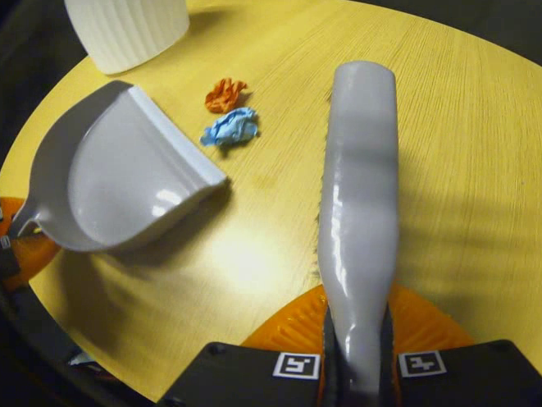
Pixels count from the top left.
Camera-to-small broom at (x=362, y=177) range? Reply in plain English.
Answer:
Measured from the camera, the small broom at (x=362, y=177) is 99 mm away.
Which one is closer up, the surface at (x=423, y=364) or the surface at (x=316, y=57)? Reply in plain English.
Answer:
Comparing how far the surface at (x=423, y=364) and the surface at (x=316, y=57) are from the camera, the nearer is the surface at (x=423, y=364).
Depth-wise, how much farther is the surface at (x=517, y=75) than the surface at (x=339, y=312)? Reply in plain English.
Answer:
The depth of the surface at (x=517, y=75) exceeds that of the surface at (x=339, y=312) by 121 mm.
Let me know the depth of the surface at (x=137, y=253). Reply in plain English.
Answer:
Along the camera's viewing axis, the surface at (x=137, y=253) is 211 mm out.
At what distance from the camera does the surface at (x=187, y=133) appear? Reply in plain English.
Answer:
The estimated depth of the surface at (x=187, y=133) from the camera is 245 mm.
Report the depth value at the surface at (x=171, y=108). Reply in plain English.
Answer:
The distance from the camera to the surface at (x=171, y=108) is 261 mm.
